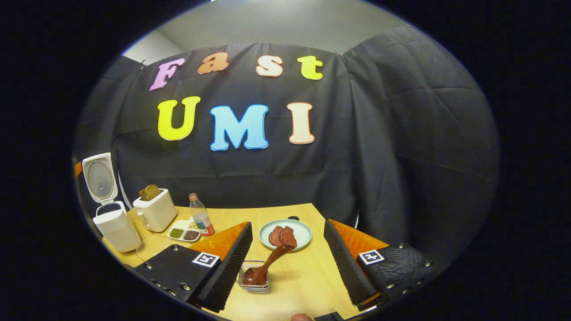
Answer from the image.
Prompt: For this image, determine the depth of the surface at (313, 267).
[A] 10.9cm
[B] 18.4cm
[C] 31.2cm
[D] 52.7cm
Response: [C]

Prompt: Depth-wise, how much farther is the pale plate at pixel (302, 235) than the small bottle at pixel (201, 216)?
[A] 3.3cm
[B] 5.2cm
[C] 12.6cm
[D] 8.1cm
Response: [D]

Prompt: What is the depth value of the surface at (203, 132)?
[A] 73.3cm
[B] 108.1cm
Response: [A]

Prompt: the depth at the surface at (290, 103)?
[A] 83.5cm
[B] 315.4cm
[C] 42.9cm
[D] 162.3cm
Response: [A]

Prompt: Range to the surface at (210, 97)?
[A] 71.2cm
[B] 32.4cm
Response: [A]

Prompt: What's the depth of the surface at (333, 131) in this frame?
[A] 88.9cm
[B] 44.6cm
Response: [A]

Prompt: Tell me the distance between the pale plate at pixel (302, 235) and the small bottle at pixel (201, 216).
[A] 60.6cm
[B] 22.5cm
[C] 99.4cm
[D] 36.9cm
Response: [D]

Prompt: In terms of distance to the camera, which is greater: the surface at (165, 163) or the surface at (213, 233)?
[A] the surface at (213, 233)
[B] the surface at (165, 163)
Response: [B]

